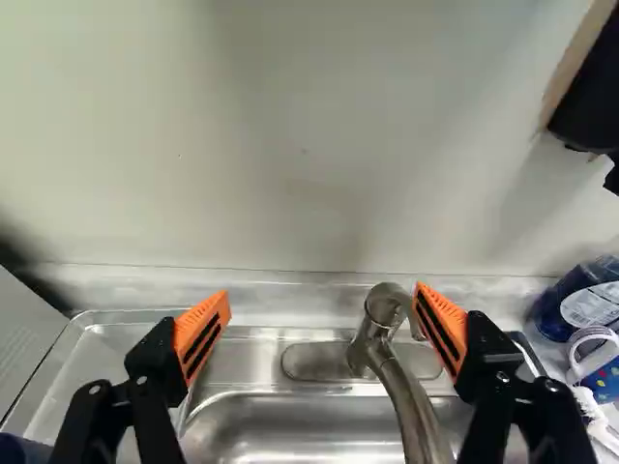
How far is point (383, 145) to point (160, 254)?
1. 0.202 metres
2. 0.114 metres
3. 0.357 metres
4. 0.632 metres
3

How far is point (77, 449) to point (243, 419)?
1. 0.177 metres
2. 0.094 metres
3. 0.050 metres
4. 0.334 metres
4

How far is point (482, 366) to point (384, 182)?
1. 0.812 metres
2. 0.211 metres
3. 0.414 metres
2

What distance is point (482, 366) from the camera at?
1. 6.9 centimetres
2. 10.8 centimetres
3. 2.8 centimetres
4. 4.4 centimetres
2

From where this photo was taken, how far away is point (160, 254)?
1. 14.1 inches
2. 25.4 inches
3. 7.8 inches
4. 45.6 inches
1

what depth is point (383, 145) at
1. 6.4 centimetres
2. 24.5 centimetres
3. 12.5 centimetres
2

